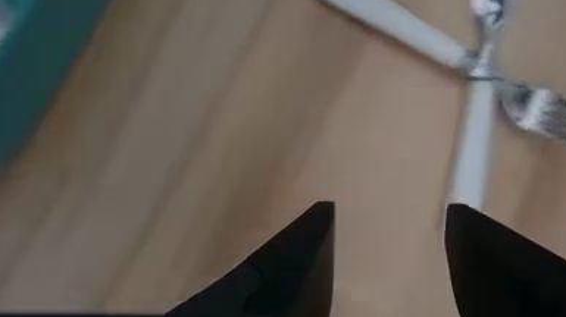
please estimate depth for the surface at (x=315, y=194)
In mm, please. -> It's roughly 229 mm from the lens.
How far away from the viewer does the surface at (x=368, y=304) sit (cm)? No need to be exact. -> It's about 23 cm away.
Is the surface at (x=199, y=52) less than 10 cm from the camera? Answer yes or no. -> no
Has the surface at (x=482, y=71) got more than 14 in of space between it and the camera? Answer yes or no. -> no
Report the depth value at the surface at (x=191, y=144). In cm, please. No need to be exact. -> Around 23 cm.
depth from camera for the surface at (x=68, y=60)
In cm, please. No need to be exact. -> Estimated at 22 cm.
